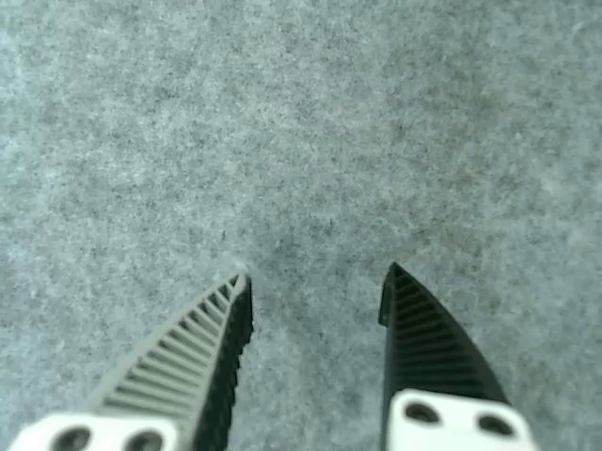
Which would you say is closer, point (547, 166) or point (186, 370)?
point (186, 370)

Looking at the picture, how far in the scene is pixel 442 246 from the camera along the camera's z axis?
164mm

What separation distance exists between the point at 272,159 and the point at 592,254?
0.426 ft

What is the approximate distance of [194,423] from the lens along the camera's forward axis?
0.256 ft

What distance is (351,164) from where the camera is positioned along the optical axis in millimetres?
166

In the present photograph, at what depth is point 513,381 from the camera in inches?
6.25

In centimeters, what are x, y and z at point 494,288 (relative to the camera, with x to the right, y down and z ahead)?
(7.4, 2.3, 16.3)

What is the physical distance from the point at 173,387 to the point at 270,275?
0.07 m

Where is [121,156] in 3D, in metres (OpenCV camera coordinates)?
(-0.069, -0.028, 0.164)

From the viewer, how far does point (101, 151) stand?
164mm

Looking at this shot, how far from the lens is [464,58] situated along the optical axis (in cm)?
17.3

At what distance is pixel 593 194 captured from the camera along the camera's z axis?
6.61 inches

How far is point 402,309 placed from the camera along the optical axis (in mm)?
112

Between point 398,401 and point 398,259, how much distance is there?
91 mm

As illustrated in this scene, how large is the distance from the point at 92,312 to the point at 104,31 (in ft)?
0.36

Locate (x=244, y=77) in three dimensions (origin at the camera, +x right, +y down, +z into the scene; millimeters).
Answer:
(-23, -60, 169)

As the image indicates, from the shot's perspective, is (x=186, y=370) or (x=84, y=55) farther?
(x=84, y=55)

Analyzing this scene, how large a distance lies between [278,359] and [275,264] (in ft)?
0.11

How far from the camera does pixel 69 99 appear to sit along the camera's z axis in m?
0.17

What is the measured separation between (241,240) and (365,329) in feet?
0.19

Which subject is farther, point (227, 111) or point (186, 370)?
point (227, 111)
